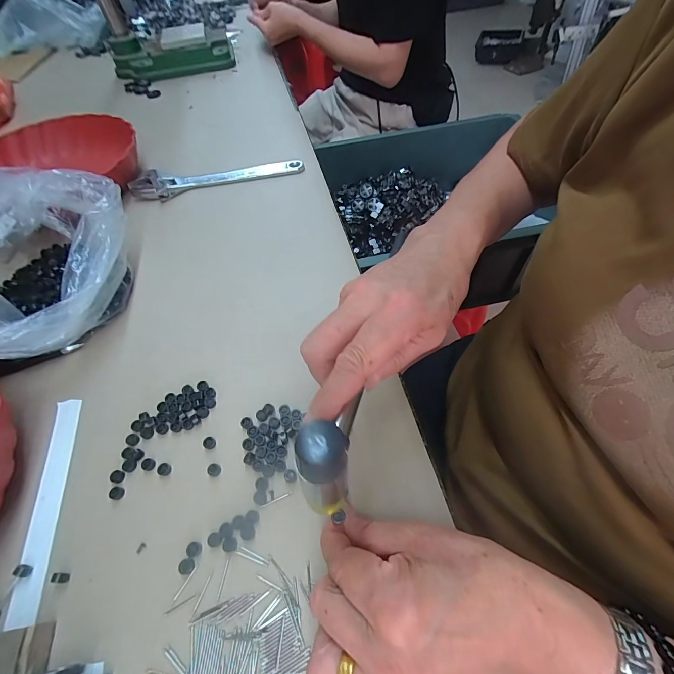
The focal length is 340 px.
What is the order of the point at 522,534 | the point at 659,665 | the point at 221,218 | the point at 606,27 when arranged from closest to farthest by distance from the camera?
the point at 659,665 < the point at 522,534 < the point at 221,218 < the point at 606,27

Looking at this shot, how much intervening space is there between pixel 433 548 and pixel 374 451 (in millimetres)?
87

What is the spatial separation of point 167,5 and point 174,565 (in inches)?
53.19

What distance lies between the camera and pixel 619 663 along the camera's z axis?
0.154 meters

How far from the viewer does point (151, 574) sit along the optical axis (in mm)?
223

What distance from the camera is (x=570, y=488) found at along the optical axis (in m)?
0.214

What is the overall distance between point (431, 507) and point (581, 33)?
2.797 meters

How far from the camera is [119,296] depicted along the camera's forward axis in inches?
13.89

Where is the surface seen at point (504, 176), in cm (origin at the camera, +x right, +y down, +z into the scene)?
(14.9, -14.2, 29.7)

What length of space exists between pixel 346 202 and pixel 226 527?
594mm

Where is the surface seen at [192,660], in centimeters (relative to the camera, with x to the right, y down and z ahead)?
(-8.5, 19.0, 19.8)

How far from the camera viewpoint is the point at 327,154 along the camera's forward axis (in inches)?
26.66

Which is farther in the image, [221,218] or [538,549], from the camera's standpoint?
[221,218]

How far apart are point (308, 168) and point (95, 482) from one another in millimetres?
446

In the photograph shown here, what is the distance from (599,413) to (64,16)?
49.87 inches

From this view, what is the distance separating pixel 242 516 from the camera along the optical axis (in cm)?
23.7

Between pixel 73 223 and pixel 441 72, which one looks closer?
pixel 73 223

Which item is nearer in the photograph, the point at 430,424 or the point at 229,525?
the point at 229,525

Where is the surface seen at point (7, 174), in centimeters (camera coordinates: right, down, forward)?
(-33.1, -16.4, 33.8)

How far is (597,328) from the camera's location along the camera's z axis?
0.612 ft

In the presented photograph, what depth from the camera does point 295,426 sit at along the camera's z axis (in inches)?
10.56

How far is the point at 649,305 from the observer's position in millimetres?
172

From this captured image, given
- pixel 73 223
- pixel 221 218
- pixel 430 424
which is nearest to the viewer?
pixel 430 424
